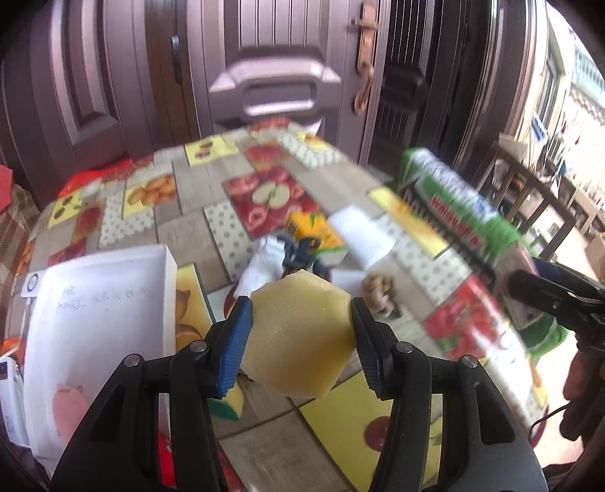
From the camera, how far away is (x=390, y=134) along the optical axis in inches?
63.89

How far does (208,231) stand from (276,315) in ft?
0.848

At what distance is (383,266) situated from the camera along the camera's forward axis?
0.965 feet

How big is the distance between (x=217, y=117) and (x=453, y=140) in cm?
154.7

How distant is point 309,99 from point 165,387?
0.965 metres

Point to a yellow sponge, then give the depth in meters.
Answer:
(299, 337), 0.105 meters

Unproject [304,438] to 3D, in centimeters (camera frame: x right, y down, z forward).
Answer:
(0.5, 17.7, 16.2)

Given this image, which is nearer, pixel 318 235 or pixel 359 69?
pixel 318 235

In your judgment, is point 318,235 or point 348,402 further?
point 318,235

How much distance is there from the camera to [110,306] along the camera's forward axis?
0.226 meters

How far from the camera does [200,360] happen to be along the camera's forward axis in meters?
0.069

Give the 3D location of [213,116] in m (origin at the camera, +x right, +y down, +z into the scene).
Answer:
(-0.303, -0.460, 0.688)

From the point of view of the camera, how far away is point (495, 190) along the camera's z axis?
0.607 metres

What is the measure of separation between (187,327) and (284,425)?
0.148 meters

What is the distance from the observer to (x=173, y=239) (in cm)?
31.6

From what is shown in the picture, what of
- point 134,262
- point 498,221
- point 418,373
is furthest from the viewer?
point 498,221

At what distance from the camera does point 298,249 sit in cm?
22.6

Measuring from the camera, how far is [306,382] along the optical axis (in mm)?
103
